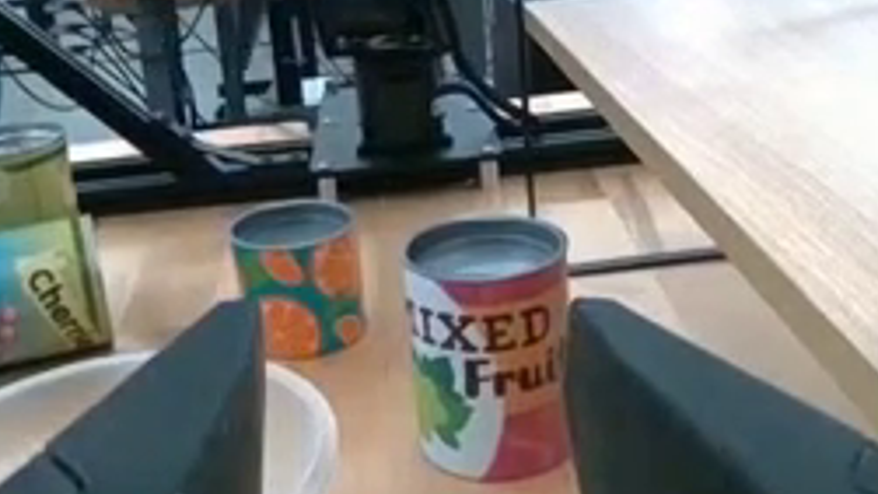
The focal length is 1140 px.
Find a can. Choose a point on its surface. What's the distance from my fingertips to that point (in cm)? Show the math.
Where the fingertips would meet: pixel (433, 359), depth ≈ 10.9 cm
Can: pixel (487, 268), depth ≈ 42.5 cm
Ahead = object depth - fingertip depth = 42.5 - 10.9 = 31.6 cm
Right of the fingertips ≈ 5.1 cm
Down from the fingertips ≈ 2.0 cm
Distance = sqrt(ahead^2 + right^2 + down^2) = sqrt(31.6^2 + 5.1^2 + 2.0^2) = 32.1 cm
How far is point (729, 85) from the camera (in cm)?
38.4
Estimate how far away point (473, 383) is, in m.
0.420
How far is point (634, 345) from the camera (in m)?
0.092
